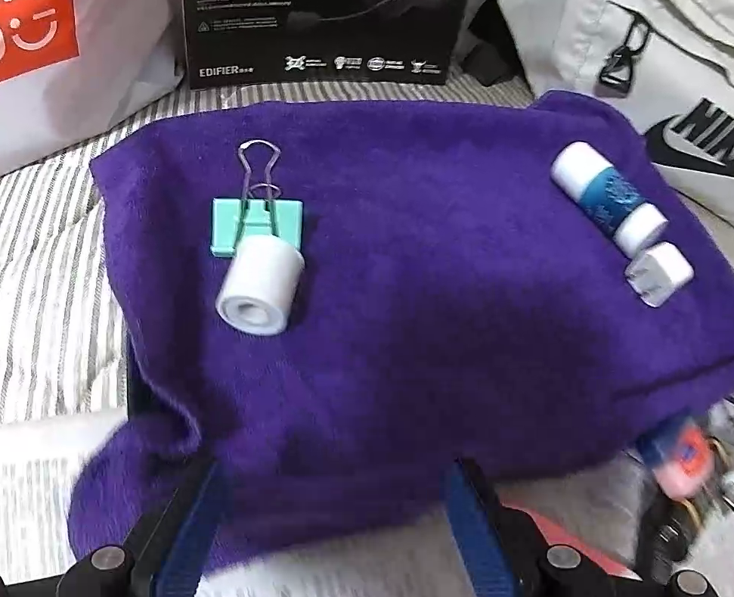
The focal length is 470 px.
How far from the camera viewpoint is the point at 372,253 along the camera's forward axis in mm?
227

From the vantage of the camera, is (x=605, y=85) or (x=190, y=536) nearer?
(x=190, y=536)

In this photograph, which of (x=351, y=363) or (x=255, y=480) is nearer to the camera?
(x=255, y=480)

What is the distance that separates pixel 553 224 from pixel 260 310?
184mm

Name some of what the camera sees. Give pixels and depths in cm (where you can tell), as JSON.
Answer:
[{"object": "purple towel", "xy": [417, 277], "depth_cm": 22.2}, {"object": "blue-labelled glue stick", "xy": [606, 197], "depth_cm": 25.3}, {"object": "mint binder clip", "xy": [257, 224]}, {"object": "grey tape roll", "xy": [261, 286], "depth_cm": 17.6}, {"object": "white plug adapter", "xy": [658, 273], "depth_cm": 22.9}]

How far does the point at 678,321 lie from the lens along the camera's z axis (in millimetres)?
238

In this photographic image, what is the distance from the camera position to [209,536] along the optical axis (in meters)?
0.09

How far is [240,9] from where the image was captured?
10.64 inches

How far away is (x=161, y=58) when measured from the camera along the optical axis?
0.28m

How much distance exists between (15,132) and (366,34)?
0.829 ft

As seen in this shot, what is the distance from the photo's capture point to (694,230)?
0.25 meters

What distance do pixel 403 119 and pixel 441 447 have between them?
0.615ft

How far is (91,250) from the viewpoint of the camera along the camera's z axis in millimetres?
213

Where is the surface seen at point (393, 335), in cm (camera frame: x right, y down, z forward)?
(1.1, 1.6, 20.1)

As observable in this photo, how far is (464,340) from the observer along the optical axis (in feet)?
0.67

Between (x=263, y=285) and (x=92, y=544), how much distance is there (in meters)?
0.11

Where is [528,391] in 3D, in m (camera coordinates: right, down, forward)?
(0.072, 0.040, 0.194)

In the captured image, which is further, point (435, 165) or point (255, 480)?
point (435, 165)
